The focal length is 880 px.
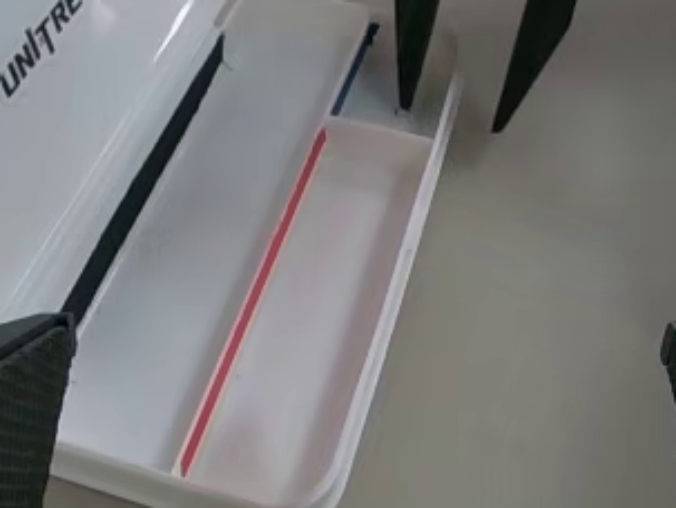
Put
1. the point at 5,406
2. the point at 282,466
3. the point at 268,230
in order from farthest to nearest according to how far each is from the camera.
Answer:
the point at 268,230, the point at 282,466, the point at 5,406

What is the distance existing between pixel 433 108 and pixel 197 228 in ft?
0.310

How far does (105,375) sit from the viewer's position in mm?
232

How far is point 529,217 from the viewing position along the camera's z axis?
0.280 metres

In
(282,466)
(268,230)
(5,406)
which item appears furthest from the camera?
(268,230)

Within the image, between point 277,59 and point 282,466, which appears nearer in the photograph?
point 282,466

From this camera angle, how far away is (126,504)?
0.215 meters

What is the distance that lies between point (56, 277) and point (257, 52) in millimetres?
121

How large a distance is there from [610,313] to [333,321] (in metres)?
0.082

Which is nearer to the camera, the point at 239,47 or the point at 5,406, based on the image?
the point at 5,406

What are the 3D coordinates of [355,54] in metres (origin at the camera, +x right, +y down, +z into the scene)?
(0.006, -0.070, 0.311)

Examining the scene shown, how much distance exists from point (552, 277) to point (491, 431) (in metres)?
0.056

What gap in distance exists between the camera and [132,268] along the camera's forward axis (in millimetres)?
254

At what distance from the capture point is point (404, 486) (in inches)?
8.77

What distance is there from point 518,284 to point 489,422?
4.8cm

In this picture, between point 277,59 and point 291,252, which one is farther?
point 277,59

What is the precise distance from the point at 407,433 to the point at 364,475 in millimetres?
17

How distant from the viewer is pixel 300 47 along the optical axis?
0.317 meters

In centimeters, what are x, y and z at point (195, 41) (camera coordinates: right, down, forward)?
(-4.9, -7.3, 30.3)

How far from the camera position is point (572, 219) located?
0.280m

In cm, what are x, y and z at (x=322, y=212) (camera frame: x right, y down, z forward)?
(-0.5, -1.2, 27.1)

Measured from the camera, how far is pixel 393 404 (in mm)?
237

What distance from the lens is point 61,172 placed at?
9.62 inches
